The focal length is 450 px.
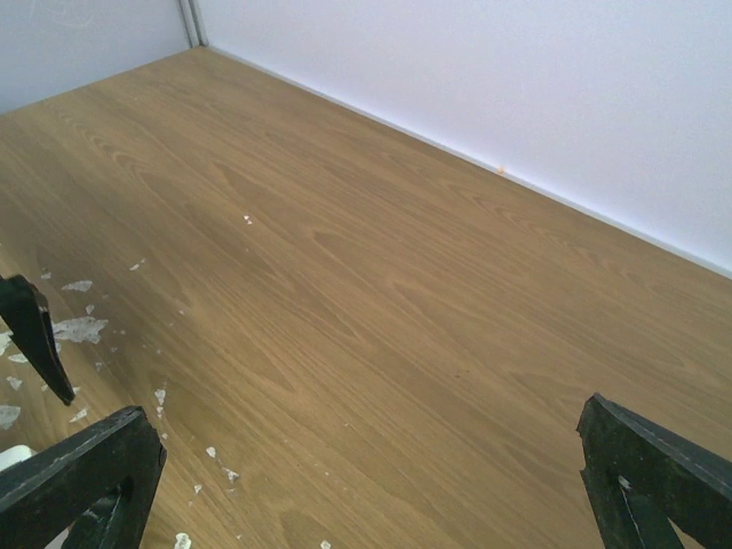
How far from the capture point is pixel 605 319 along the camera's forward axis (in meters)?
0.41

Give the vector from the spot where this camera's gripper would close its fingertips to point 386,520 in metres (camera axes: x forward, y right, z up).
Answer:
(0.196, 0.011, -0.128)

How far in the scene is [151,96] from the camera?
688mm

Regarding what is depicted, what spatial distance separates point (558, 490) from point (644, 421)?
0.27 meters

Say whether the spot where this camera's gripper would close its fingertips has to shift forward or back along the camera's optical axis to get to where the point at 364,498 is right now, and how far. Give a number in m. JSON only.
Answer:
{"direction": "forward", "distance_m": 0.205}

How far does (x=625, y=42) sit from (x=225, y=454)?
0.49m

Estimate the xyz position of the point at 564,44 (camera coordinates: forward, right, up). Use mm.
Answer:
(442, 196, 232)

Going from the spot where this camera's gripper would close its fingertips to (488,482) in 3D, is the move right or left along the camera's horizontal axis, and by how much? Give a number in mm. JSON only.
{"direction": "right", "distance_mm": 84}

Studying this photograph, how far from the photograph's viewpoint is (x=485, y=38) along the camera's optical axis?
0.49 metres

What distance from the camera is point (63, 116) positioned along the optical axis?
2.124 ft

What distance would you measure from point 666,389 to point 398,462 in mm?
226

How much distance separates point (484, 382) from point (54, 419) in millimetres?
334

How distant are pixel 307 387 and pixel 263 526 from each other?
10.3 cm

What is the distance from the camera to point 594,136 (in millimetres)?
476

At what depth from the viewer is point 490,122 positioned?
551 millimetres

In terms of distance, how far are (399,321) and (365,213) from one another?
0.15 meters

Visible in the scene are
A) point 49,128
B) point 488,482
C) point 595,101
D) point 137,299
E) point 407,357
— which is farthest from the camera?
point 49,128

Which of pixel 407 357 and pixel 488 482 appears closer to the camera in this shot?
pixel 488 482

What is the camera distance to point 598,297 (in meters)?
0.42

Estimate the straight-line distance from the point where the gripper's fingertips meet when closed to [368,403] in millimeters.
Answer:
261

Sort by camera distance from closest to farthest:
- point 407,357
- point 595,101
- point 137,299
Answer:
1. point 407,357
2. point 137,299
3. point 595,101

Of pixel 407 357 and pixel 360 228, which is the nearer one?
pixel 407 357

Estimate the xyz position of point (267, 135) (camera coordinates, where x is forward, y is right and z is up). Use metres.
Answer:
(0.613, -0.138, 0.193)

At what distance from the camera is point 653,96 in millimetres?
417

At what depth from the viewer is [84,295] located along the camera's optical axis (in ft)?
1.37

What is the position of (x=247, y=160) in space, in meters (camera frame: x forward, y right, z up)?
(0.571, -0.154, 0.148)
